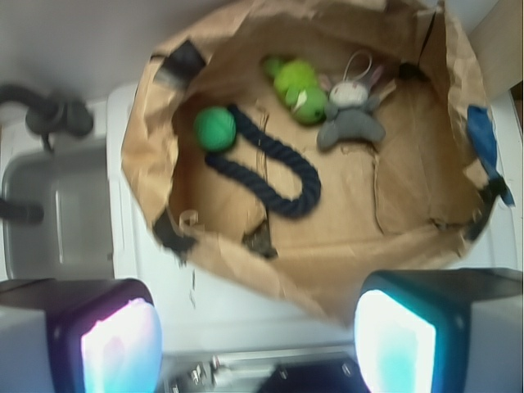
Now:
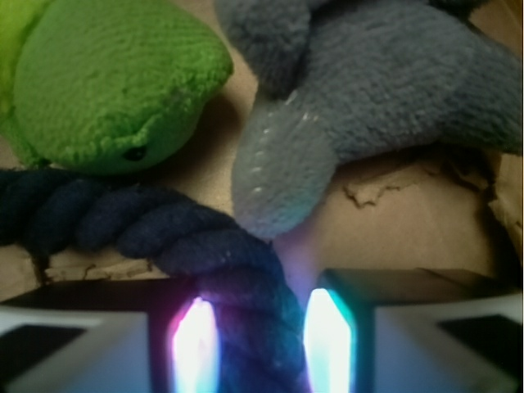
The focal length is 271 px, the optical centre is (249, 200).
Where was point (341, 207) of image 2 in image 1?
[338, 152]
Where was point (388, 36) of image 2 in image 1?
[351, 115]
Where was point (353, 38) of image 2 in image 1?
[345, 114]
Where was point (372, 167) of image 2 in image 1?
[350, 140]
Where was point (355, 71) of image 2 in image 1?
[344, 120]
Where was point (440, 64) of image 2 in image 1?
[360, 121]
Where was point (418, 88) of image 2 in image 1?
[355, 125]
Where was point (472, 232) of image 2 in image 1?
[372, 162]
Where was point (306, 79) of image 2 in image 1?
[336, 119]
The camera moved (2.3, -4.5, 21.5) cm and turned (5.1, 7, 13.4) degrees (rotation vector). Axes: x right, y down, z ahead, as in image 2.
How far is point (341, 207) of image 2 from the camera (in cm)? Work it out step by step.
Match in image 1: (338, 152)
Lens distortion: small
With the camera's turn undone = (338, 152) rotated by (-5.1, -7, -13.4) degrees = (292, 163)
Shift in x = 292 − 341 = -49 px
Pixels from centre = 292 − 249 = 43 px
Depth = (focal length × move right − pixels from centre × move ahead) ÷ shift = (271 × 2.3 − 43 × 21.5) ÷ (-49) = (623.3 − 924.5) ÷ (-49) = -301.2 ÷ (-49) = 6.1 cm
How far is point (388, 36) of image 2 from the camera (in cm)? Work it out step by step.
Match in image 1: (351, 115)
Lens distortion: too large to triangulate
Depth by eye ≈ 4.0 cm
